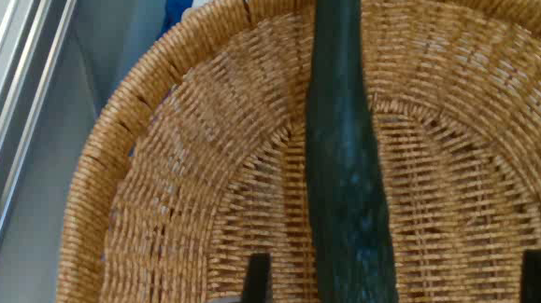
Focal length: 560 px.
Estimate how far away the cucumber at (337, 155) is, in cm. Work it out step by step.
True size ≈ 3.2 cm
Edge pixels: (305, 160), (377, 151)
Size in the image = √((377 − 305)² + (160 − 151)²) = 73 px
Distance from the camera = focal length × true size ÷ size in the image = 560 × 3.2 ÷ 73 = 24.5 cm
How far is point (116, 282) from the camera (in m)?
0.259
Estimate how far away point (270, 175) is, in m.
0.309
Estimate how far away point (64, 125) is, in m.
0.540
